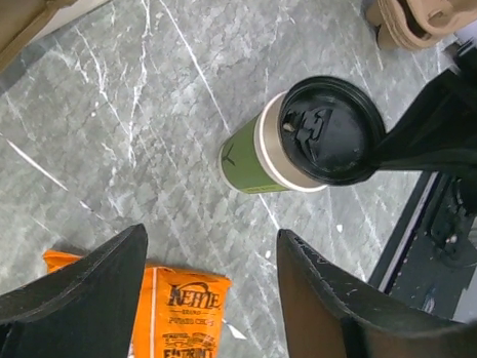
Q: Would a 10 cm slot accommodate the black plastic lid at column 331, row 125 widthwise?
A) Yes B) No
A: A)
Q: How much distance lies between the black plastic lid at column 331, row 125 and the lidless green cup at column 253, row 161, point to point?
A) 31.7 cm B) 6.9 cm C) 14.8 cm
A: B)
